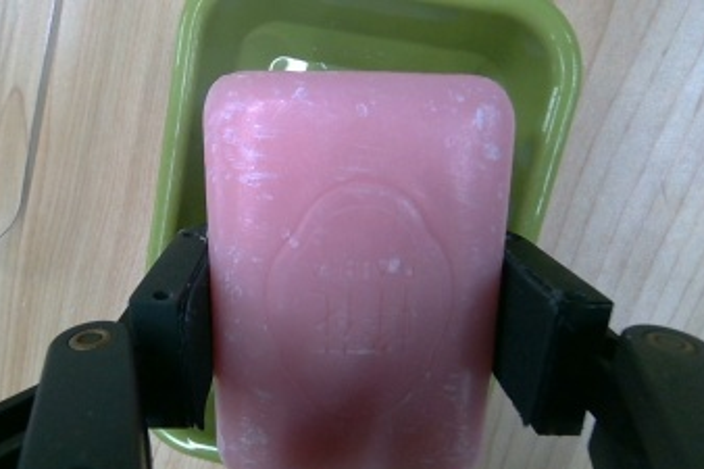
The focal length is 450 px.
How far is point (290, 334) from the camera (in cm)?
6.8
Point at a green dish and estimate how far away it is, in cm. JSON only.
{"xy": [503, 40], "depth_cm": 10.3}
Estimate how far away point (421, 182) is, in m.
0.06
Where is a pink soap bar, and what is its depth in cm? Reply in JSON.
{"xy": [359, 159], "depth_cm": 6.3}
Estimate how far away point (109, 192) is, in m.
0.15
